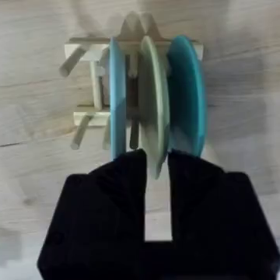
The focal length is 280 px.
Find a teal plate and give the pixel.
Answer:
(188, 89)

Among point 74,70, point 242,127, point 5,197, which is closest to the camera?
point 74,70

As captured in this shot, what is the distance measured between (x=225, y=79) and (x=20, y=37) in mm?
202

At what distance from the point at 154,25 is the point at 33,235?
0.320 m

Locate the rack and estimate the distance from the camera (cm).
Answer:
(85, 119), 29.4 cm

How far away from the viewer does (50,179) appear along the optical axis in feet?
1.159

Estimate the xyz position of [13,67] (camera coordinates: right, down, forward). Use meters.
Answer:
(-0.124, -0.072, 0.286)

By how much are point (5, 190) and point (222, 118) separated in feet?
0.907

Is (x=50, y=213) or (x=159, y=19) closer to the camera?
(x=159, y=19)

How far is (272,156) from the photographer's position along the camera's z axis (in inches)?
12.97

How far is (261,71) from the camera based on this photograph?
28.0 centimetres

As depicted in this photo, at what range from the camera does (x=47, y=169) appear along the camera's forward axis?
346mm

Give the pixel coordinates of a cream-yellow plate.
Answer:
(153, 93)

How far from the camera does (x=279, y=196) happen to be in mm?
359

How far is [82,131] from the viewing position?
305 millimetres

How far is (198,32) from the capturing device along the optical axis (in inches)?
10.38

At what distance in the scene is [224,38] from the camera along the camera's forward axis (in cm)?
26.6

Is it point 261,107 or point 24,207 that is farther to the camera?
point 24,207

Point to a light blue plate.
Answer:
(117, 86)

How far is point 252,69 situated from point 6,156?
28.8cm

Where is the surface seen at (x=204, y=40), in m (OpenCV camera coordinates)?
(0.062, -0.095, 0.267)
